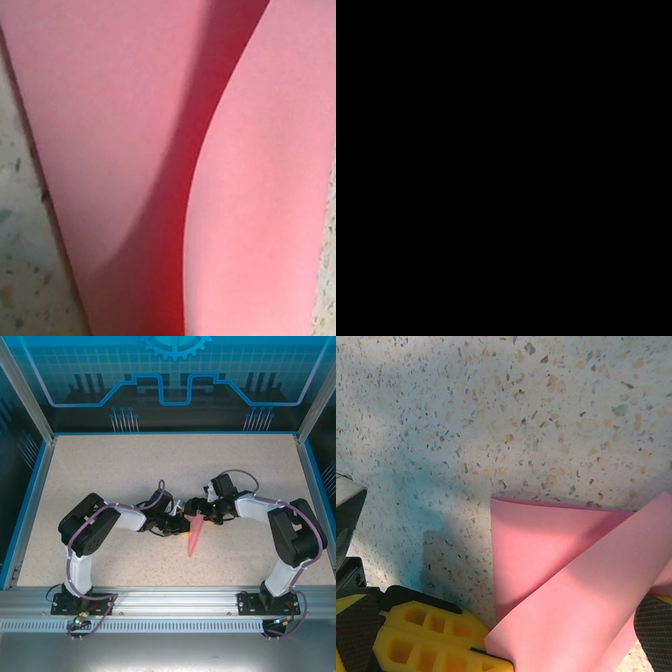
Could you estimate how far the spot at pixel (258, 68) is from the camera?
A: 9.4 centimeters B: 5.1 centimeters C: 17.2 centimeters
Answer: A
Looking at this photo, what's the depth of the paper at (116, 114)?
A: 7.3 centimeters B: 28.9 centimeters C: 14.5 centimeters
Answer: A
Which one is closer to the lens, the spot at pixel (84, 104) or the spot at pixel (255, 161), in this image?
A: the spot at pixel (84, 104) B: the spot at pixel (255, 161)
Answer: A
what is distance of the spot at pixel (232, 38) to the camera
A: 5.8 centimeters B: 8.7 centimeters C: 2.5 centimeters D: 3.8 centimeters
Answer: B
how about the spot at pixel (243, 135), is it farther than 6 centimeters from the camera
A: Yes B: No
Answer: A
Determine the distance from the spot at pixel (107, 268) to the paper at (116, 114).
A: 1.1 centimeters B: 2.3 centimeters
Answer: B
Range to the spot at pixel (239, 4)?
A: 18.1 centimeters B: 37.5 centimeters C: 8.7 centimeters
Answer: C
What distance separates the spot at pixel (107, 268) from the camera?
A: 7.7 centimeters B: 12.1 centimeters
Answer: A
